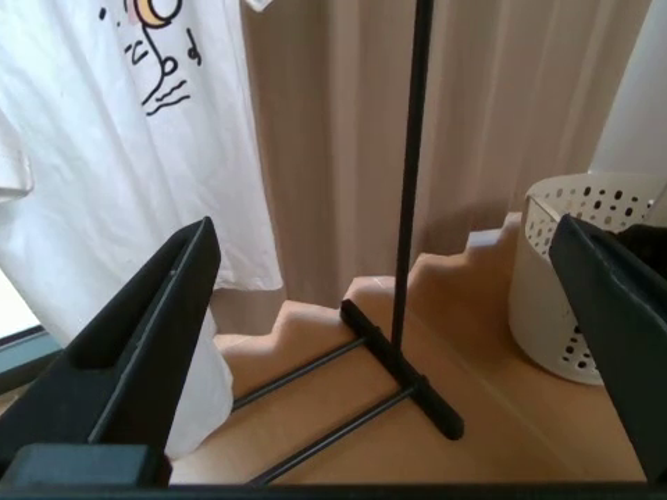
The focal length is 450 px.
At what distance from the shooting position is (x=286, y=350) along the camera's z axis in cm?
105.8

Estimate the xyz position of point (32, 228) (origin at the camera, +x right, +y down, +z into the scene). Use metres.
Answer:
(-0.210, -0.015, 0.326)

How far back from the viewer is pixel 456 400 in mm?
929

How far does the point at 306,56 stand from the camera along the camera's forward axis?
745mm

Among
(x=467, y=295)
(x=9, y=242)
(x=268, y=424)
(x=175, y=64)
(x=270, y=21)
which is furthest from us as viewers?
(x=467, y=295)

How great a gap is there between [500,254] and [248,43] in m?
0.922

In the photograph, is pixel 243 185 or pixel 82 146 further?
pixel 243 185

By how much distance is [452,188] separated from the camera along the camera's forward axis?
1.122m

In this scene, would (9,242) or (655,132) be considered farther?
(655,132)

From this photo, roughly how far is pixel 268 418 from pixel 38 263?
2.206ft

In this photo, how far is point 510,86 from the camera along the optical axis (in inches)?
40.18

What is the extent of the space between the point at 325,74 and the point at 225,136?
276mm

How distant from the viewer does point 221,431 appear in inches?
35.50

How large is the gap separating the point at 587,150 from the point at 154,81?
1322 mm

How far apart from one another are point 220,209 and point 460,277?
79.9 cm

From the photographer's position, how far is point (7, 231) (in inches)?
12.79

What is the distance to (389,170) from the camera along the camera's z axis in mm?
998

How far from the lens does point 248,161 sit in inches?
23.28

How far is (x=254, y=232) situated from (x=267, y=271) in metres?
0.070

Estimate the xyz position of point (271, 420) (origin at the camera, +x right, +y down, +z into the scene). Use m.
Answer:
(-0.122, 0.344, 0.916)

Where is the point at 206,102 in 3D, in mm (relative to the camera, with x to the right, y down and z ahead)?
(-148, -175, 542)

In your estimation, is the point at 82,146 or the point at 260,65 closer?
the point at 82,146

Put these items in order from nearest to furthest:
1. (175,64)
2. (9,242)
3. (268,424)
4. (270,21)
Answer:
(9,242)
(175,64)
(270,21)
(268,424)
